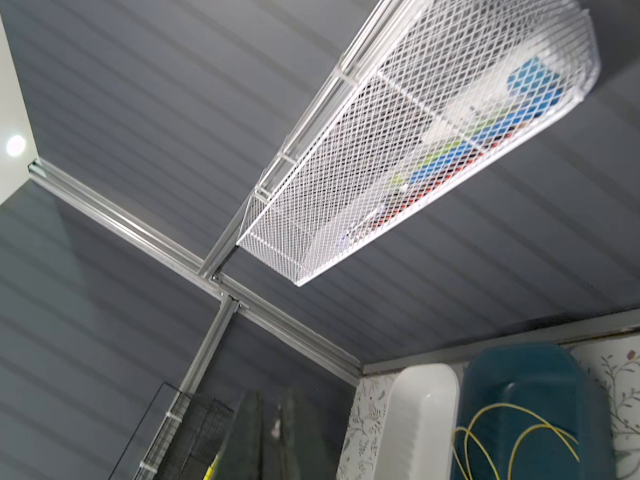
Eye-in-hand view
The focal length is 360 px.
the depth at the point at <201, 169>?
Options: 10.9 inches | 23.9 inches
23.9 inches

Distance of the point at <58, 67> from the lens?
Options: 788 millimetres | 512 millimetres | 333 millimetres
512 millimetres

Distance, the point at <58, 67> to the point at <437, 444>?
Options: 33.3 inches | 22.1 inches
33.3 inches

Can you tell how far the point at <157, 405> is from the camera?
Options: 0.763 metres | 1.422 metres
0.763 metres

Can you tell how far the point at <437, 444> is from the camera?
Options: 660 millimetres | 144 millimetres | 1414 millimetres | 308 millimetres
660 millimetres

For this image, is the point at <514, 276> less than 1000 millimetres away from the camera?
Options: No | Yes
Yes

